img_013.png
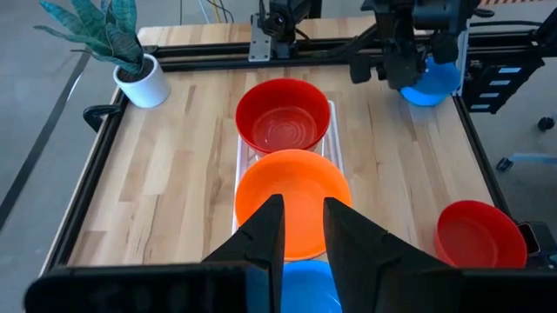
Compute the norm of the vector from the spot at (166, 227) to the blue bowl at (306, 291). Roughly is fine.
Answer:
31 cm
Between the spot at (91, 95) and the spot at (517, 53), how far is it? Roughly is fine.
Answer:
217 cm
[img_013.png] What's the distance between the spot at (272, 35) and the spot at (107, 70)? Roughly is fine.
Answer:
184 cm
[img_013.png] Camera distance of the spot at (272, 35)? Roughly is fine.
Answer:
61 cm
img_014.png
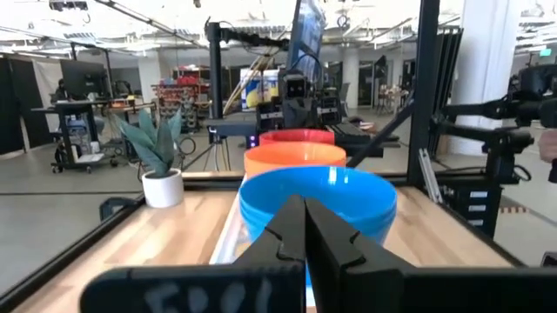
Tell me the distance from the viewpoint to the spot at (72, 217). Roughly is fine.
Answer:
230 cm
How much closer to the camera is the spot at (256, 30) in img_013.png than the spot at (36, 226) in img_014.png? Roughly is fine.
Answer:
146 cm
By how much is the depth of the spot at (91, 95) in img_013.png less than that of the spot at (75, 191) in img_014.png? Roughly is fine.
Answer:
95 cm
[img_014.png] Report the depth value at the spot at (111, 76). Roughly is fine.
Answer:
453 cm
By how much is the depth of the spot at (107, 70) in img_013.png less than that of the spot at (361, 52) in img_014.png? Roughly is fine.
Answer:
214 cm
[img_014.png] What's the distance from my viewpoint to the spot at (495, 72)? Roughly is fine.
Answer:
320 cm
